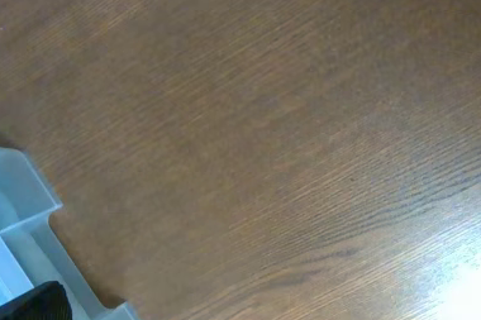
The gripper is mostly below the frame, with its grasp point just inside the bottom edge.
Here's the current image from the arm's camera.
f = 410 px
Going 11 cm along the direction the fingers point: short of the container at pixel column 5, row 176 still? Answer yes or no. yes
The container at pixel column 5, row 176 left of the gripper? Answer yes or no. yes
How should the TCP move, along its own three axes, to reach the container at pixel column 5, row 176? left 22.0 cm, down 8.7 cm, forward 23.1 cm
